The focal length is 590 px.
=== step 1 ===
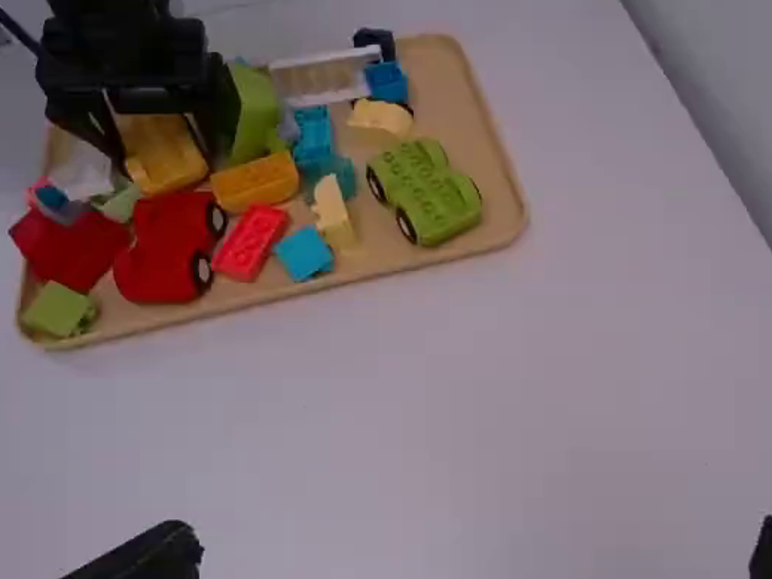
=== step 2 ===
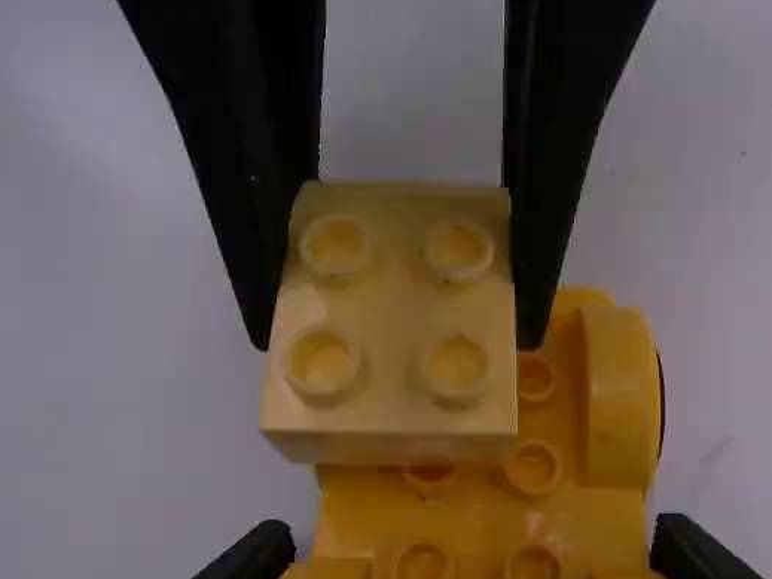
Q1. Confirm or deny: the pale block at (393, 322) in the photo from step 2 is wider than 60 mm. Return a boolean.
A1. False

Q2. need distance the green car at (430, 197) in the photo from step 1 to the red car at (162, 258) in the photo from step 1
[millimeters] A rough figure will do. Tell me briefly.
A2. roughly 197 mm

